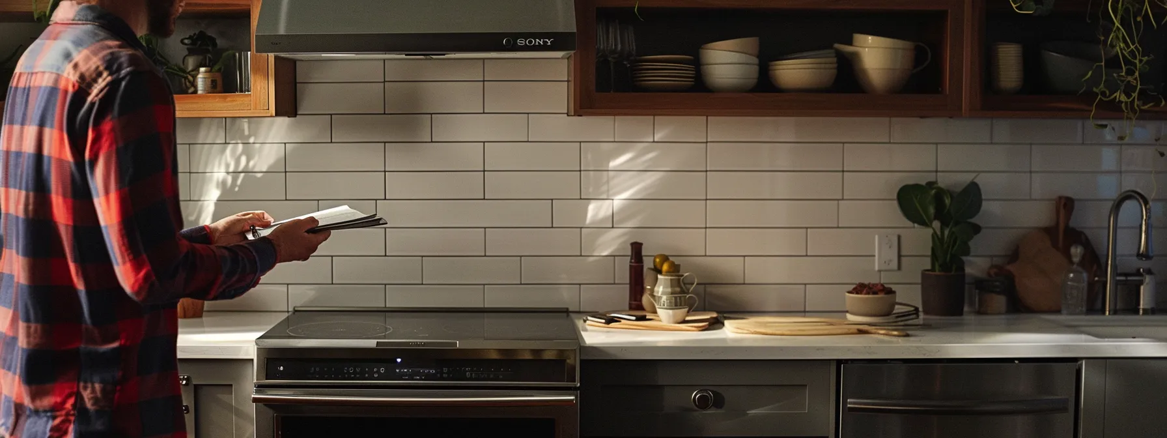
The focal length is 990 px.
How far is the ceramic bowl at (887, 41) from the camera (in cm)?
261.9
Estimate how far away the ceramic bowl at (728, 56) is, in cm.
260.0
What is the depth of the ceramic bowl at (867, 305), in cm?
262.9
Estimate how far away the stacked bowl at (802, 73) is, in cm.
261.9
